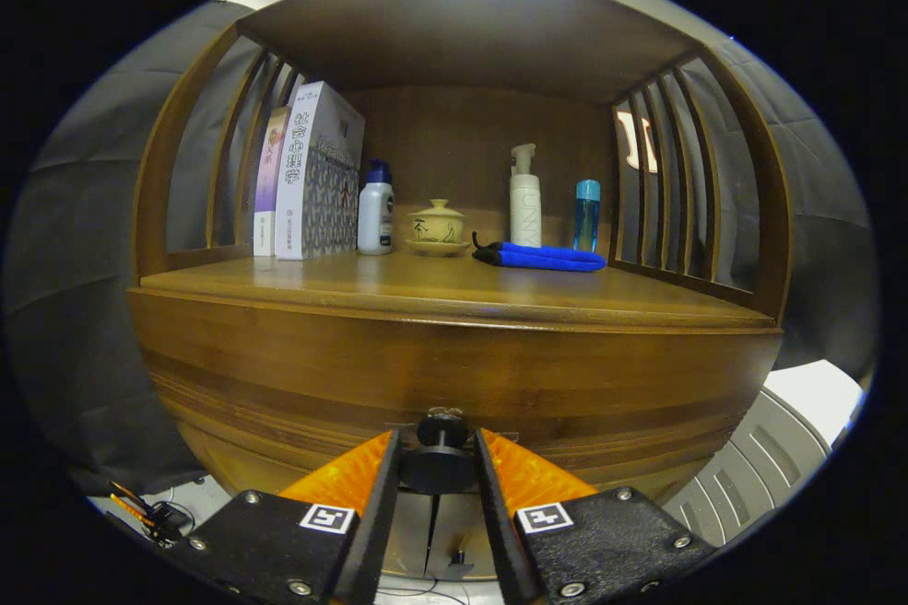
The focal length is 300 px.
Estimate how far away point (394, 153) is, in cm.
43.5
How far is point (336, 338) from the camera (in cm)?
14.9
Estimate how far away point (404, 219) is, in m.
0.461
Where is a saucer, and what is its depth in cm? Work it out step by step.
Position in the image: (438, 249)
Opposite edges: (409, 247), (465, 249)
Apparent size = √((465 - 409)² + (249 - 247)²) = 56 px
True size ≈ 7.0 cm
Distance from the camera = focal length × true size / apparent size = 300 × 7.0 / 56 = 37.5 cm
